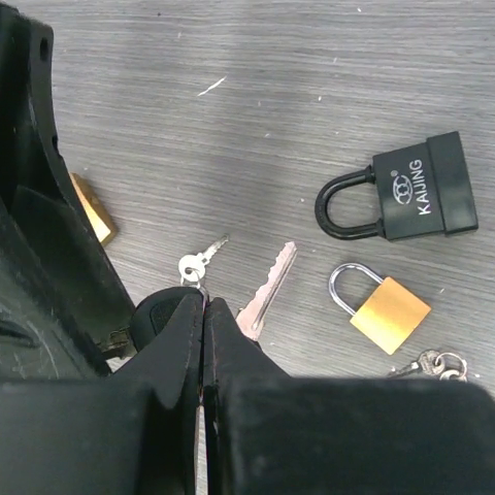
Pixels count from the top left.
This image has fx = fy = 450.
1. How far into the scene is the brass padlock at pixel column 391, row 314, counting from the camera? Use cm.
26.2 centimeters
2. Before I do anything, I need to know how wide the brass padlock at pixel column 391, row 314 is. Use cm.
3.6 centimeters
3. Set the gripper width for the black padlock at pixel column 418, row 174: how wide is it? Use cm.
5.0 centimeters
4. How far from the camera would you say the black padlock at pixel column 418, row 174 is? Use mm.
249 millimeters
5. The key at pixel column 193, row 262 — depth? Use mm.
327 millimeters
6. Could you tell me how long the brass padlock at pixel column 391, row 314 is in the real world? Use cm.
5.8 centimeters
